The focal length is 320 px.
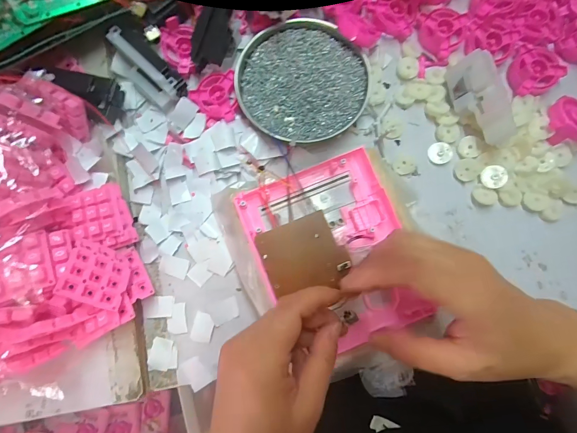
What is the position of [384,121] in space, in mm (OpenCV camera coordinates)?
(103, -102, 347)

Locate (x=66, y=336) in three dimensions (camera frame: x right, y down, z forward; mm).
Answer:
(-198, 107, 288)

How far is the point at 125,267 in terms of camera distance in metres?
0.302

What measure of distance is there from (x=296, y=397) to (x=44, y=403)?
0.266 meters

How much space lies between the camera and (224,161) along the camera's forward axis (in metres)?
0.335

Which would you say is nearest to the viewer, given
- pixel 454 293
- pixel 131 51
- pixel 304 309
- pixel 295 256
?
pixel 454 293

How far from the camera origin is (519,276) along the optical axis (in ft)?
1.077

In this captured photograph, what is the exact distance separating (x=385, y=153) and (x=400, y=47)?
0.124 m

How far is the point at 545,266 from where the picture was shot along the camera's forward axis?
325mm

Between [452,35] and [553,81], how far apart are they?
117 mm

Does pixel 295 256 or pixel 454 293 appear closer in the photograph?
pixel 454 293

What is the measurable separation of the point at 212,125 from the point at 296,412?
0.276m

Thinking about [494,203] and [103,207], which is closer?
[103,207]

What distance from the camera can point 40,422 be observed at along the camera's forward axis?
90.7 cm

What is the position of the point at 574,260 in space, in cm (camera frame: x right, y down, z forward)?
(28.8, 4.4, 32.6)

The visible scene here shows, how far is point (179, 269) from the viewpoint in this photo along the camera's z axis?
1.091 ft

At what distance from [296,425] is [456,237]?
0.796 feet

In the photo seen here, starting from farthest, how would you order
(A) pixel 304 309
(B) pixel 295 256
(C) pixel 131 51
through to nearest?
(C) pixel 131 51, (B) pixel 295 256, (A) pixel 304 309

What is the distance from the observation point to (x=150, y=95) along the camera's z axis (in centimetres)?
34.5

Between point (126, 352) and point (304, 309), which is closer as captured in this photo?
point (304, 309)

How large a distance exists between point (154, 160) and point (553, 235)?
16.54 inches

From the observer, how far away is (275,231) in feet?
0.993

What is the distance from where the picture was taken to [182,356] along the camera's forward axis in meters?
0.319
